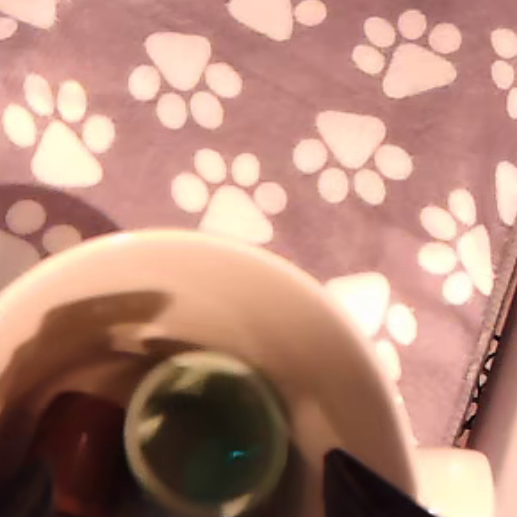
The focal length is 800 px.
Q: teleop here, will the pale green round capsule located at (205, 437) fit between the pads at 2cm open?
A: no
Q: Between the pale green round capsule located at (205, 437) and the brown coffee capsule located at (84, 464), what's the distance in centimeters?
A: 3.1cm
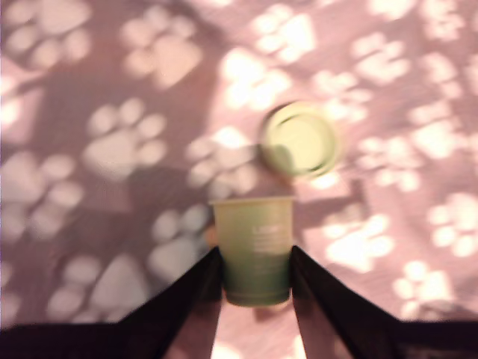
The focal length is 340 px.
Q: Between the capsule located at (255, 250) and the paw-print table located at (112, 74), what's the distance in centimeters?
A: 9.5cm
